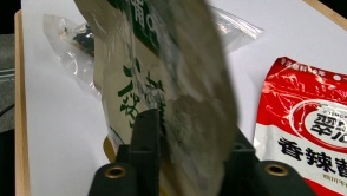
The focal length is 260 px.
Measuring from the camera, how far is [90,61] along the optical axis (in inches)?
12.11

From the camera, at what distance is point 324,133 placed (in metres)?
0.28

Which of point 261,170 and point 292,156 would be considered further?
point 292,156

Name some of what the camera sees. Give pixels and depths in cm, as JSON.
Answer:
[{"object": "crumpled packet", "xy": [168, 59], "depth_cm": 8.0}]

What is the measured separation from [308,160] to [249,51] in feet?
0.60

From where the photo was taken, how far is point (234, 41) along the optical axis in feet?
1.26

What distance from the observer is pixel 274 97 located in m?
0.30

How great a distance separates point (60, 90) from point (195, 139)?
249mm

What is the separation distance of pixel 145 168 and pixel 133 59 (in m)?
0.06

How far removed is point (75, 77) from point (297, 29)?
1.184ft

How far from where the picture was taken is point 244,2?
1.597ft

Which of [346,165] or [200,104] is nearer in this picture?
[200,104]

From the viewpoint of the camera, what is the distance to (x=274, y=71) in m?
0.32

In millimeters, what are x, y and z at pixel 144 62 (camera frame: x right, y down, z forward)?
(-11, -14, 100)

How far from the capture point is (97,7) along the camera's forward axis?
0.15m

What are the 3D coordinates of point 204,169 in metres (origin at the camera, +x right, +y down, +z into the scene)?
(0.009, 0.022, 0.079)

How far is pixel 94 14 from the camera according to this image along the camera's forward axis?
0.16 meters

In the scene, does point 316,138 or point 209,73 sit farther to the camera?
point 316,138
